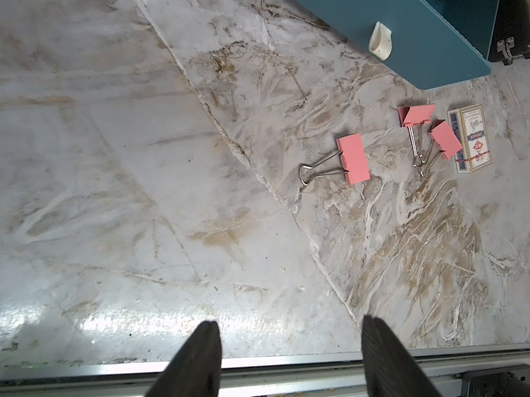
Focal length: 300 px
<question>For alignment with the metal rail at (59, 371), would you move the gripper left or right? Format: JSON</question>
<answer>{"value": "left"}</answer>
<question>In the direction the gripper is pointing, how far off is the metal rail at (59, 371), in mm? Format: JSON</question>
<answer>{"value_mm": 64}</answer>
